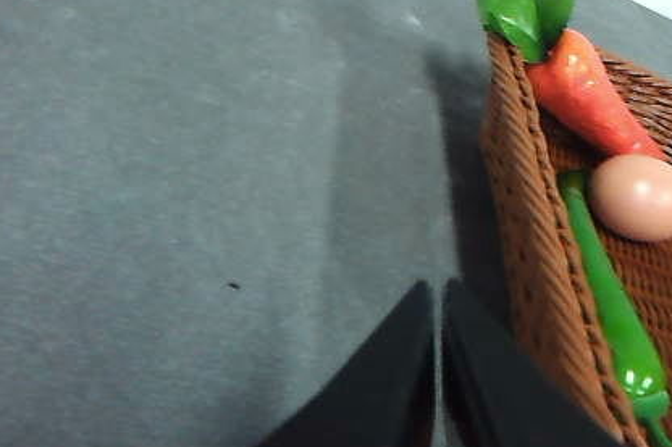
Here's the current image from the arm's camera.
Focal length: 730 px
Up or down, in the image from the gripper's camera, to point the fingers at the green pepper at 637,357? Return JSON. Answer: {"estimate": "down"}
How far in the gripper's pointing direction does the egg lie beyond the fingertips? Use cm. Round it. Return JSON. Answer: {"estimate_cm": 23}
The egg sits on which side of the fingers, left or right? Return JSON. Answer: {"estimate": "right"}
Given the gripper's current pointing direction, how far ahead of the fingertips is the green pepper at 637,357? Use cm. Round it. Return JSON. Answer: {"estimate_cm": 11}
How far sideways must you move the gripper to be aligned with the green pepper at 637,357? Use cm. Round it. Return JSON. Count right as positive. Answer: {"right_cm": 7}
